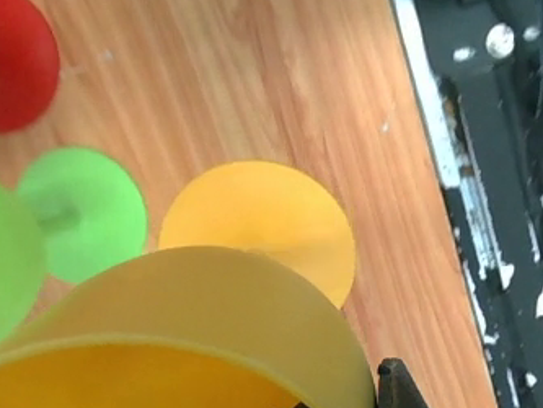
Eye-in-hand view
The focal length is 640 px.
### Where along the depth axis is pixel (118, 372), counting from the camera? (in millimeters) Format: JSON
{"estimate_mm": 148}

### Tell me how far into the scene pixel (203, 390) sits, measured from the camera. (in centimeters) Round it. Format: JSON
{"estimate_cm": 16}

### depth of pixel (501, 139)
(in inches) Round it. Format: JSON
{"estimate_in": 12}

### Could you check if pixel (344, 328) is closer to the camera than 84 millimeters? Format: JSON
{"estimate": false}

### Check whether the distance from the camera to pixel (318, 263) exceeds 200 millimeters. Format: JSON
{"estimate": true}

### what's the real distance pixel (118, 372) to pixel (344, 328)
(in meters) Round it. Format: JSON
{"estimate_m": 0.05}

